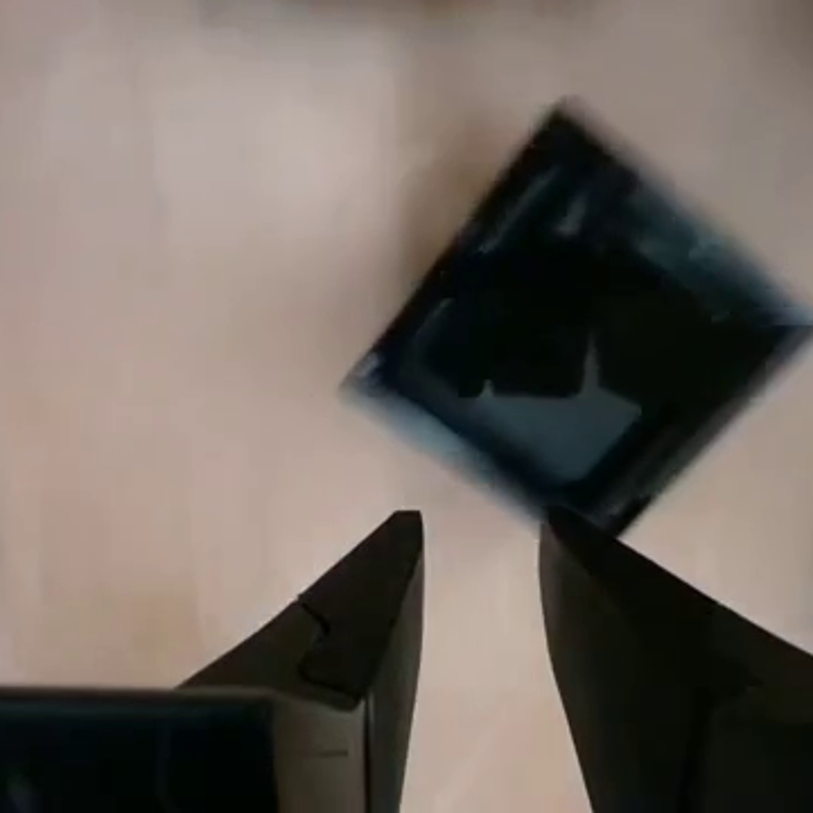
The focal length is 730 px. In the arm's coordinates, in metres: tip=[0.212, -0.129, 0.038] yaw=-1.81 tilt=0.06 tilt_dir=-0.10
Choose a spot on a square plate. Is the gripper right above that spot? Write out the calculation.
Square plate: pixel (588, 351)
Where the gripper would land: (442, 436)
Error right in the picture ≈ 0.029 m
Error up in the picture ≈ 0.019 m
Picture right, in the arm's axes = (cos(yaw), sin(yaw)) = (cos(-1.81), sin(-1.81)) = (-0.237, -0.972)
Picture up, in the arm's axes = (-sin(yaw), cos(yaw)) = (0.972, -0.237)
Move = error right × picture right + error up × picture up = 0.029 × (-0.237, -0.972) + 0.019 × (0.972, -0.237) = (0.012, -0.033) m
Goal = tip + move = (0.212, -0.129) + (0.012, -0.033) = (0.224, -0.162) m
Distance to move = √(0.012² + (-0.033)²) = 0.035 m
Lined up (within 0.02 m)? 0.035 ≥ 0.02, so no
